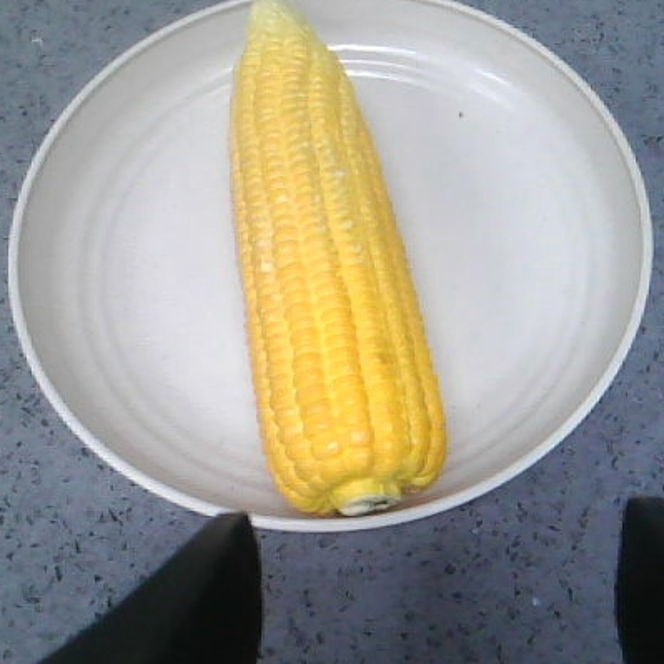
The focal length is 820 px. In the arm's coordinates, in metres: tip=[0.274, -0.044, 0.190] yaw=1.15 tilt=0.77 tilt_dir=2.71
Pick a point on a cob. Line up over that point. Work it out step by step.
Cob: at (350, 413)
Where the gripper would land: (425, 617)
Offset right in the image ≈ -0.020 m
Offset up in the image ≈ 0.044 m
Image right, in the arm's axes = (cos(yaw), sin(yaw)) = (cos(1.15), sin(1.15)) = (0.408, 0.913)
Image up, in the arm's axes = (-sin(yaw), cos(yaw)) = (-0.913, 0.408)
Move = offset right * image right + offset up * image up = -0.020 * (0.408, 0.913) + 0.044 * (-0.913, 0.408) = (-0.048, 0.000) m
New position = tip + move = (0.274, -0.044) + (-0.048, 0.000) = (0.226, -0.044) m
Length of the move = sqrt((-0.048)^2 + 0.000^2) = 0.048 m
Lined up before moving (within 0.02 m)? 0.048 >= 0.02, so no
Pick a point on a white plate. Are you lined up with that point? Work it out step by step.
White plate: at (516, 187)
Where the gripper would land: (425, 617)
Offset right in the image ≈ 0.030 m
Offset up in the image ≈ 0.143 m
Image right, in the arm's axes = (cos(yaw), sin(yaw)) = (cos(1.15), sin(1.15)) = (0.408, 0.913)
Image up, in the arm's axes = (-sin(yaw), cos(yaw)) = (-0.913, 0.408)
Move = offset right * image right + offset up * image up = 0.030 * (0.408, 0.913) + 0.143 * (-0.913, 0.408) = (-0.118, 0.086) m
New position = tip + move = (0.274, -0.044) + (-0.118, 0.086) = (0.156, 0.042) m
Length of the move = sqrt((-0.118)^2 + 0.086^2) = 0.146 m
Lined up (within 0.02 m)? 0.146 >= 0.02, so no
